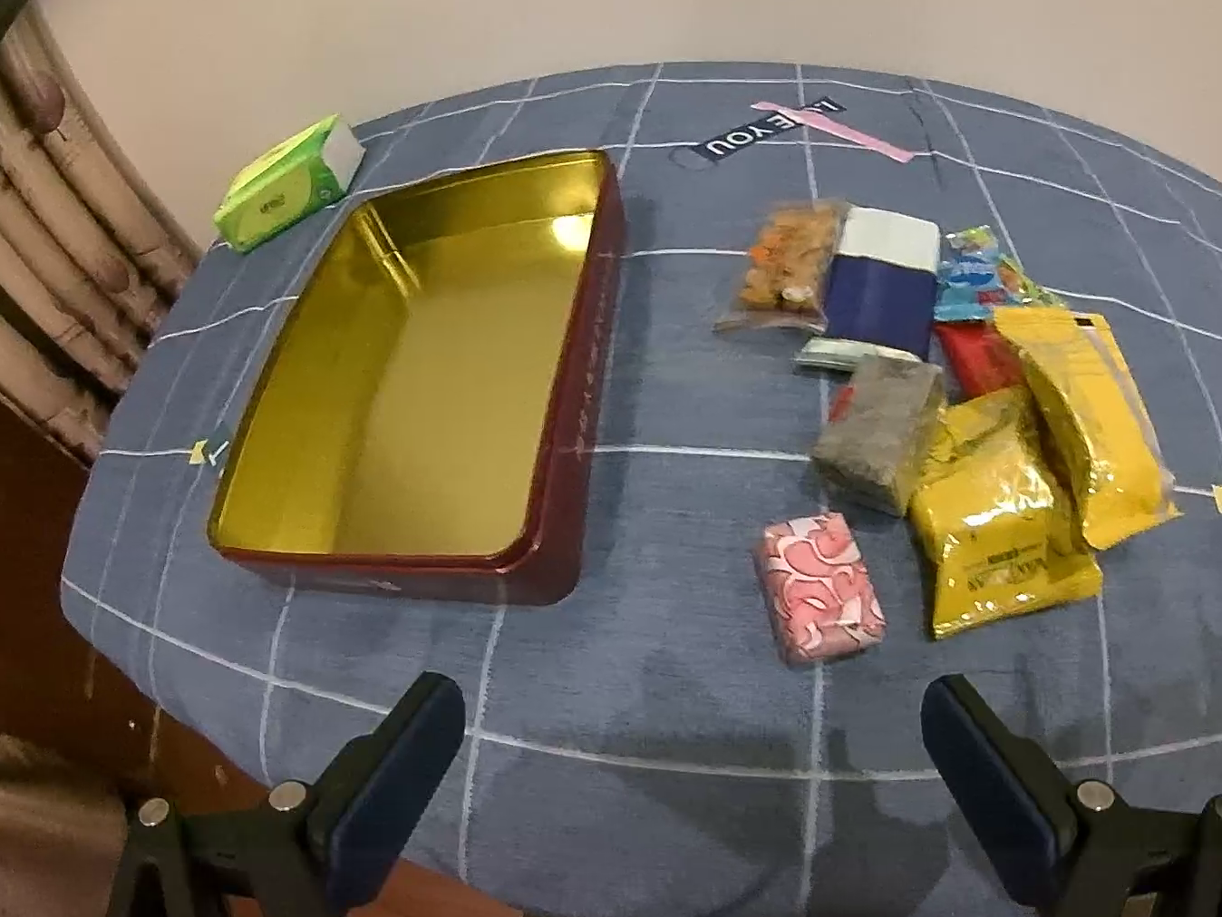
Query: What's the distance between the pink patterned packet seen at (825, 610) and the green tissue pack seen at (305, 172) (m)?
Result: Straight line: 0.514 m.
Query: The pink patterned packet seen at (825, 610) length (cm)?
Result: Approximately 4.9 cm.
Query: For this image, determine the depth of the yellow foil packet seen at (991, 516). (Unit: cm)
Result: 18.5 cm.
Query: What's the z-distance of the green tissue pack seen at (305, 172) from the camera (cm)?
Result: 32.5 cm.
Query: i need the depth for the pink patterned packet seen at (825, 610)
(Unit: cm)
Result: Approximately 17.8 cm.
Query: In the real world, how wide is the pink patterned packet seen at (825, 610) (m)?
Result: Best guess: 0.035 m.
